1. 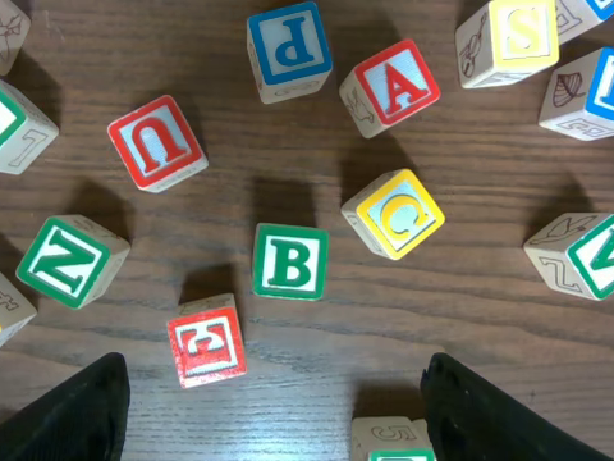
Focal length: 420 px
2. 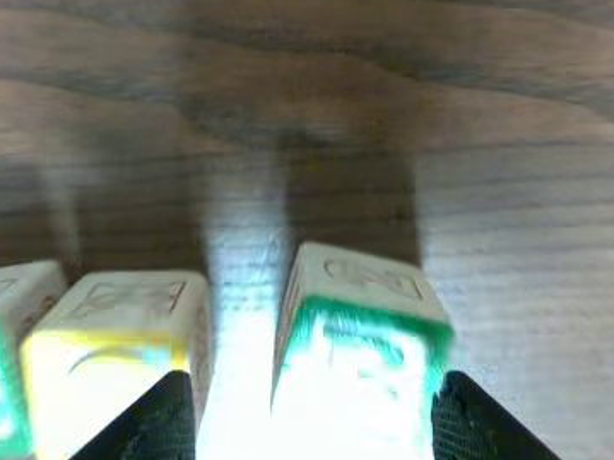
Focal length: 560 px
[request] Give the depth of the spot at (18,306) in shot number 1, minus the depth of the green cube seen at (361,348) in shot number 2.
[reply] 7.3 cm
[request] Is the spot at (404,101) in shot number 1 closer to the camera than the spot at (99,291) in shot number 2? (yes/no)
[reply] no
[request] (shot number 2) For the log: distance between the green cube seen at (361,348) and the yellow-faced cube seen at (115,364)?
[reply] 4.6 cm
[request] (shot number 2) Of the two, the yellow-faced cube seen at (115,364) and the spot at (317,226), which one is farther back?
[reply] the spot at (317,226)
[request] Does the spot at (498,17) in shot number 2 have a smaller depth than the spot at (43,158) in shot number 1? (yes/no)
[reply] yes
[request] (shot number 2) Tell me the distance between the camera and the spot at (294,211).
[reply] 12.9 cm
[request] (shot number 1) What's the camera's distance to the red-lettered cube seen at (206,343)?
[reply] 17.2 cm
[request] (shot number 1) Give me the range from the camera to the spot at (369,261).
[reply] 21.3 cm
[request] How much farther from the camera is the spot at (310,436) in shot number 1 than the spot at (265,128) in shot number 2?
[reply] 8.9 cm
